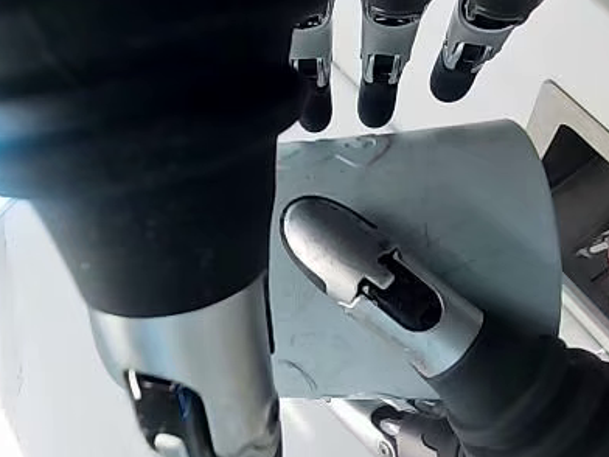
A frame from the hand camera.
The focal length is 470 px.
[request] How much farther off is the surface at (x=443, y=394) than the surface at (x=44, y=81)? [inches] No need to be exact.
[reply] 3 inches
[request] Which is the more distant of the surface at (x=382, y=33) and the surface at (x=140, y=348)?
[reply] the surface at (x=382, y=33)
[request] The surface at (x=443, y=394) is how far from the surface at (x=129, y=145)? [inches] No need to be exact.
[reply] 4 inches
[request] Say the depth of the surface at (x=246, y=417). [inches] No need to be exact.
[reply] 3 inches
